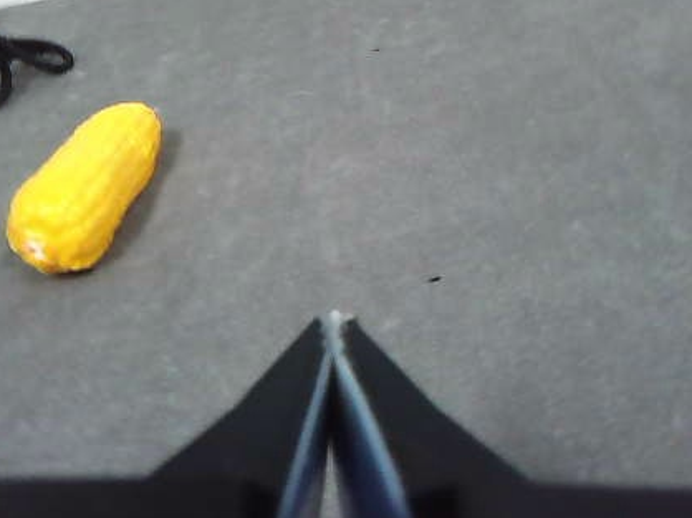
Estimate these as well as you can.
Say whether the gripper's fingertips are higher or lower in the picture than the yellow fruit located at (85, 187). Lower.
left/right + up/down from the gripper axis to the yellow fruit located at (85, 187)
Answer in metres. Left by 0.121 m, then down by 0.055 m.
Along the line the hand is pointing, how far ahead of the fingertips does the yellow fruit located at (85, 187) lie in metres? Around 0.218 m.
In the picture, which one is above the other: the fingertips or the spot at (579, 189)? The spot at (579, 189).
